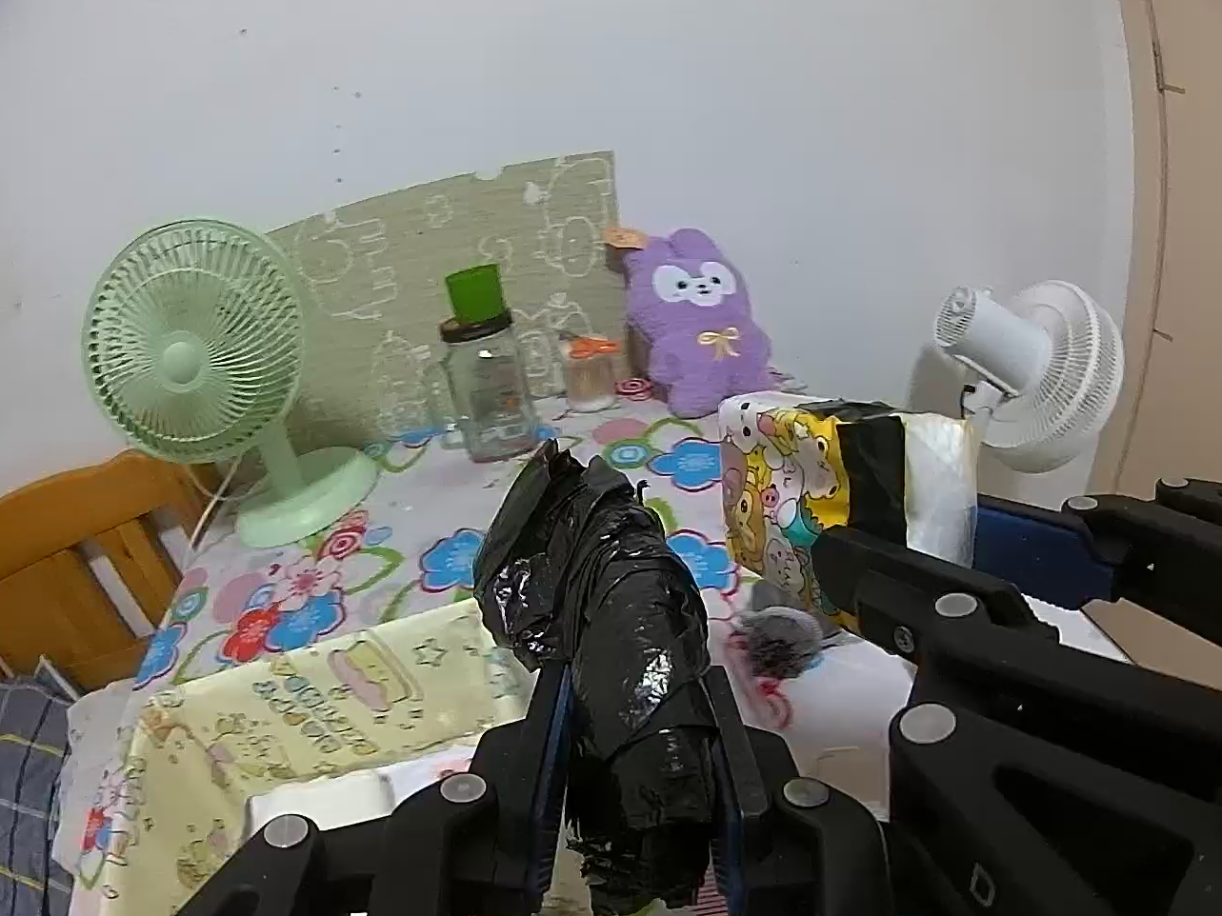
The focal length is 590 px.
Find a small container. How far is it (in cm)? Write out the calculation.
Location: (486, 375)
Edge pixels: (446, 374), (520, 354)
Apparent size = √((520 - 446)² + (374 - 354)²) = 77 px
True size ≈ 7.2 cm
Depth = focal length · true size / apparent size = 590 · 7.2 / 77 = 55.2 cm
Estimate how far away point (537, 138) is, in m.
0.531
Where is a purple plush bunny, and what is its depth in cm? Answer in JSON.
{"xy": [687, 298], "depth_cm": 57.3}
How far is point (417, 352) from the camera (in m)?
0.627
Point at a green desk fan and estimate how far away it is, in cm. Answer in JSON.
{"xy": [194, 315], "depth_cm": 33.5}
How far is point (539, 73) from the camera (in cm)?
48.7
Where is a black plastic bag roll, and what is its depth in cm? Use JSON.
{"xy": [581, 582], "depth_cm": 11.4}
